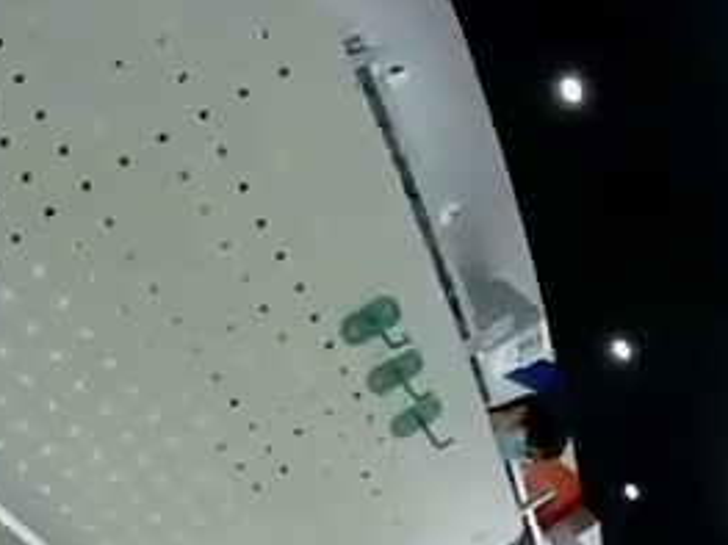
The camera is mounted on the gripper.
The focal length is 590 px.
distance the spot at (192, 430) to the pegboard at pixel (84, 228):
16.3 centimeters
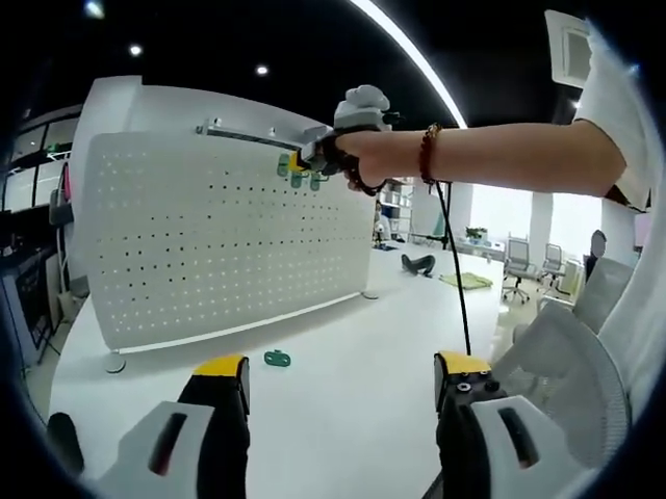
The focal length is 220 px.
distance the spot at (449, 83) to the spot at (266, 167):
316.8 centimeters
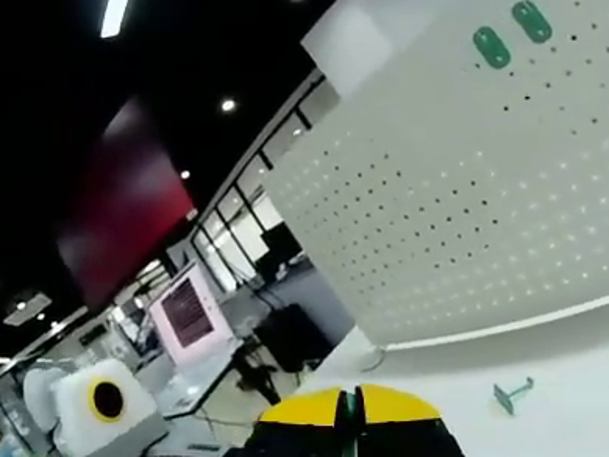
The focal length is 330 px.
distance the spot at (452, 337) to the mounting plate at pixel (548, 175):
29.0 centimeters
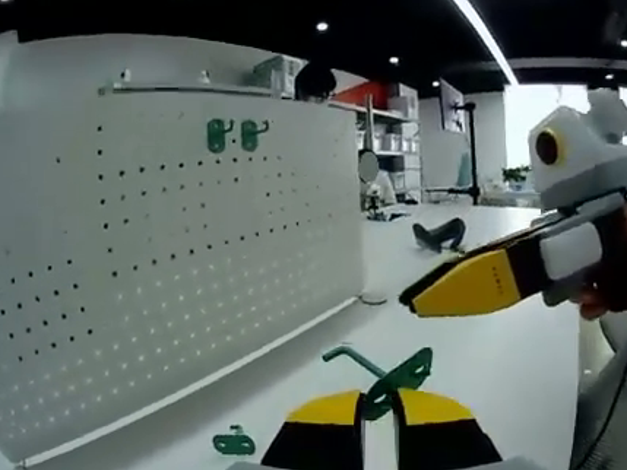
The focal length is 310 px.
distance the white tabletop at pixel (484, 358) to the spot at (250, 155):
42.4 centimeters
